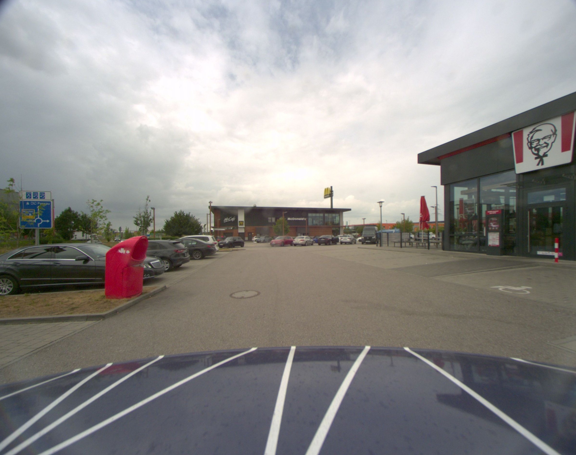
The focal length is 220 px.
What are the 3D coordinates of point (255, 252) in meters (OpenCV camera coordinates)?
(-2.91, 2.29, 19.62)

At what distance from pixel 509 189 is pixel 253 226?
55.4 metres

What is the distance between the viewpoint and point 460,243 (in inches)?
1010

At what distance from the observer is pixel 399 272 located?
26.9 ft

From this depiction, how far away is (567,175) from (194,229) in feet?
176

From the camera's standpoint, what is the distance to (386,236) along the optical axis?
66.2ft

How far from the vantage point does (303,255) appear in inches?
613

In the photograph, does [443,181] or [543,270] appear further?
[443,181]

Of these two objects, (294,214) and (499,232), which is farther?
(294,214)

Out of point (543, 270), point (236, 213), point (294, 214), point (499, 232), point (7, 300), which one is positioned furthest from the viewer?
point (294, 214)

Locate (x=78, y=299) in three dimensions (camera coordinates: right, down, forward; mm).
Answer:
(-5625, 1949, 5995)

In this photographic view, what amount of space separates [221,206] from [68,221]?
3823cm

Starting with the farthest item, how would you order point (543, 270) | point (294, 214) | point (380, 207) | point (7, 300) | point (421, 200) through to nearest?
1. point (294, 214)
2. point (380, 207)
3. point (421, 200)
4. point (543, 270)
5. point (7, 300)

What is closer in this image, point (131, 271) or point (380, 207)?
point (131, 271)

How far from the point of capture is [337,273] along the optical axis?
864cm

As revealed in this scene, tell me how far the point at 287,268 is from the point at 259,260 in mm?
3928

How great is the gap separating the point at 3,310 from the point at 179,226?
3843 centimetres

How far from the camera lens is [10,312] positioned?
5.02 meters

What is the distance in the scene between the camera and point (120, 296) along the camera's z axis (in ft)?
16.9

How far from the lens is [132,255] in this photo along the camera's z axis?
549 cm

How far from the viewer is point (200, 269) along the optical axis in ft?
35.7

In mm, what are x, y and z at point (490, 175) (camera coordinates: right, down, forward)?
(10155, -2575, 10830)

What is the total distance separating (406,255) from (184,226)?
3858cm
